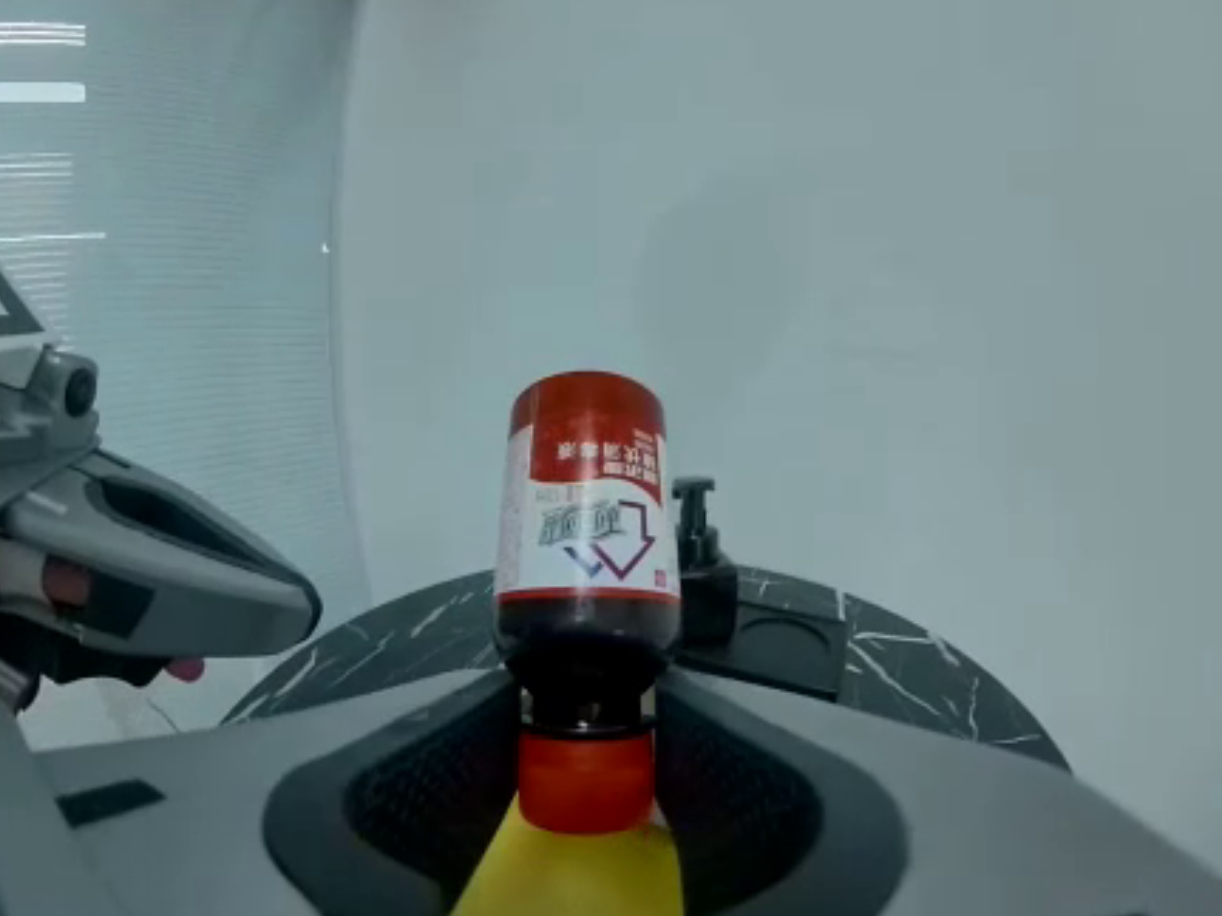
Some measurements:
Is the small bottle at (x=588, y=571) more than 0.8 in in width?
yes

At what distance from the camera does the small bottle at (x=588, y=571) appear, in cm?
10 cm.

